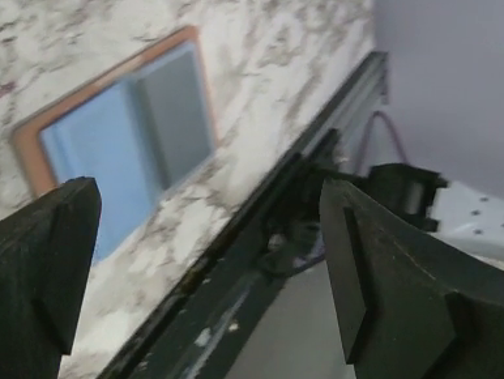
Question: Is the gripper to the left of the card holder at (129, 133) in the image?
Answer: no

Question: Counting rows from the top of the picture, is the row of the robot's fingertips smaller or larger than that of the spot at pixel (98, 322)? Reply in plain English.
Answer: The row number is smaller for the robot's fingertips.

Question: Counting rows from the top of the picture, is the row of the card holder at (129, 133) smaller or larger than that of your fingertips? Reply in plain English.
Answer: The row number is smaller for the card holder at (129, 133).

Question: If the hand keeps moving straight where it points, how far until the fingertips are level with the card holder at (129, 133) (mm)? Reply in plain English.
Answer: Estimated 120 mm.

